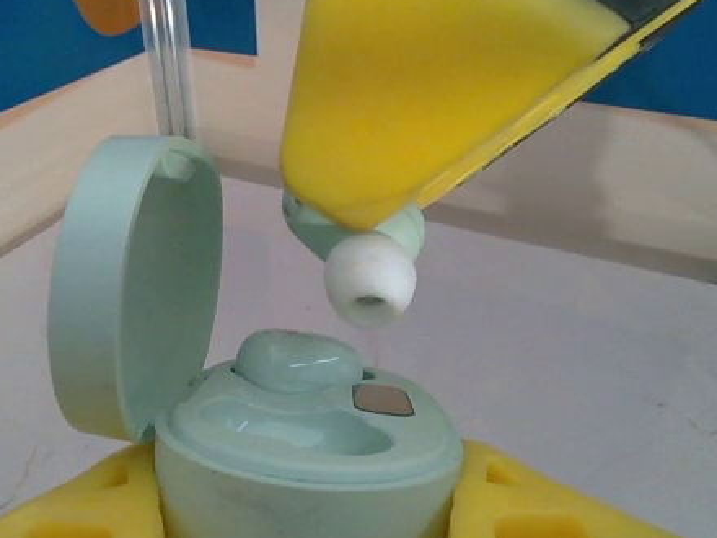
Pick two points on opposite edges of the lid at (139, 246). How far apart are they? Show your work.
Physical size ≈ 3.6 cm
Endpoints: (116, 435), (153, 137)
Apparent size = sqrt((153 - 116)^2 + (435 - 137)^2) = 300 px
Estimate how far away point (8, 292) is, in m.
0.586
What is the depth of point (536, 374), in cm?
48.3
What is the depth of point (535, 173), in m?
0.677
